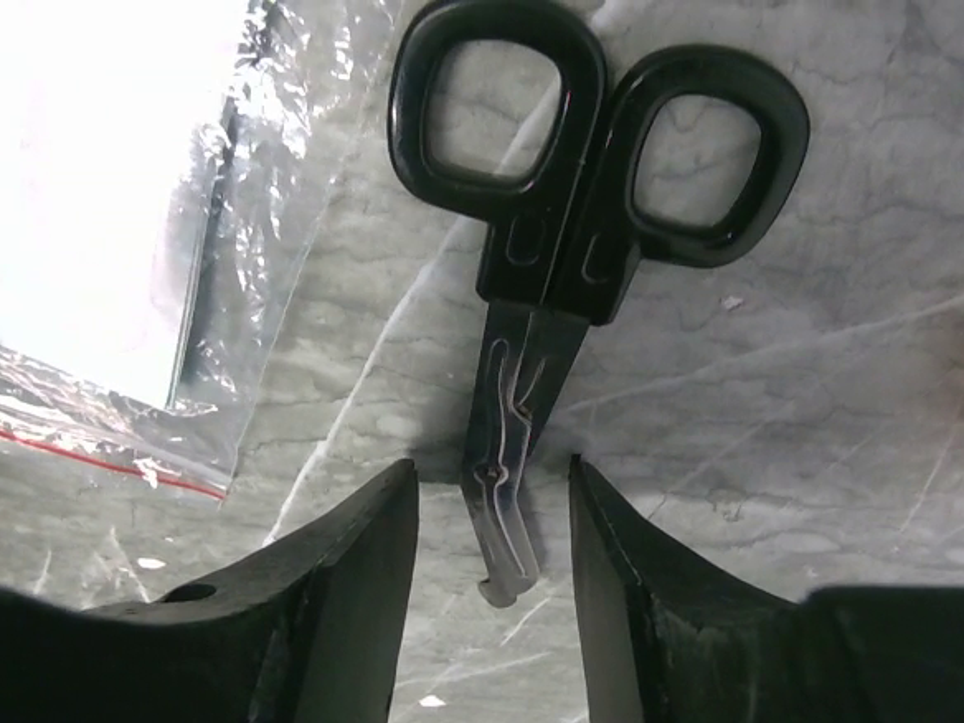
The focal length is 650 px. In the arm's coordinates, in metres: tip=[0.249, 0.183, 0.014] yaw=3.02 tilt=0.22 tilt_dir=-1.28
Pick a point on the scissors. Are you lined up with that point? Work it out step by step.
Scissors: pixel (570, 235)
Spot straight below the gripper: (491, 473)
Error right in the picture ≈ 0.016 m
Error up in the picture ≈ 0.061 m
Picture right, in the arm's axes = (cos(yaw), sin(yaw)) = (cos(3.02), sin(3.02)) = (-0.993, 0.121)
Picture up, in the arm's axes = (-sin(yaw), cos(yaw)) = (-0.121, -0.993)
Move = error right · picture right + error up · picture up = 0.016 · (-0.993, 0.121) + 0.061 · (-0.121, -0.993) = (-0.023, -0.059) m
New position = tip + move = (0.249, 0.183) + (-0.023, -0.059) = (0.226, 0.124) m
Length of the move = √((-0.023)² + (-0.059)²) = 0.063 m
Lined up (within 0.02 m)? 0.063 ≥ 0.02, so no
